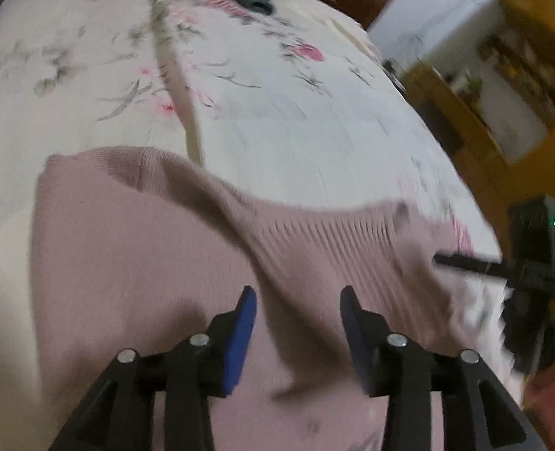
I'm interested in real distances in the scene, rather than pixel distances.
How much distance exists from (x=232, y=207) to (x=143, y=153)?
8.3cm

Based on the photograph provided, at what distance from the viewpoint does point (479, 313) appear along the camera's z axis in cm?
29.1

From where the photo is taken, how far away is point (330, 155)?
315mm

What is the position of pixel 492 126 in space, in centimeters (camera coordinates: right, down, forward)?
(195.0, -95.0, 154.6)

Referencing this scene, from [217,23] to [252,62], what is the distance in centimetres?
15.5

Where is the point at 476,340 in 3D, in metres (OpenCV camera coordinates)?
(0.282, 0.165, 0.247)

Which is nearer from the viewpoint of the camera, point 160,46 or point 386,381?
point 386,381

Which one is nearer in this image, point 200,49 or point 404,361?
point 404,361

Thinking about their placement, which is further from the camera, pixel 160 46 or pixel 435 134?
pixel 435 134

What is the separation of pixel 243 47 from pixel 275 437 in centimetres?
53.4

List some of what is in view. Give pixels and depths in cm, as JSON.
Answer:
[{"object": "floral bedspread", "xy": [255, 118], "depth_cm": 28.3}]

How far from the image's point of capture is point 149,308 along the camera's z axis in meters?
0.123

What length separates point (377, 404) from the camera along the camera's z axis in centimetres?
15.3

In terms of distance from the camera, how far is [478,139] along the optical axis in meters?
1.285

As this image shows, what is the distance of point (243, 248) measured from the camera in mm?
177

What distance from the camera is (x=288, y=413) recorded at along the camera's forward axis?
12.6 cm

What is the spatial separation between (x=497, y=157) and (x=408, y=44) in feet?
3.791

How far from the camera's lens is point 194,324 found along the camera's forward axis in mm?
132
